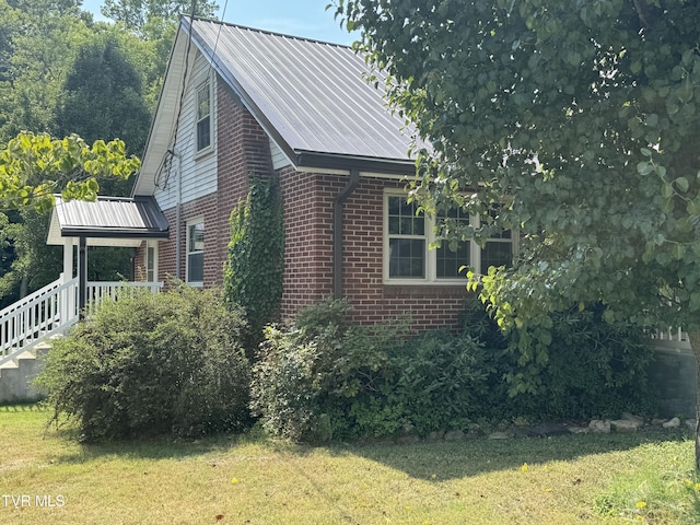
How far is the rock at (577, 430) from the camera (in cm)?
797.7
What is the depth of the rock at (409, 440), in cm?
766.6
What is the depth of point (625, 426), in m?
8.047
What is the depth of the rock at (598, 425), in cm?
797.7
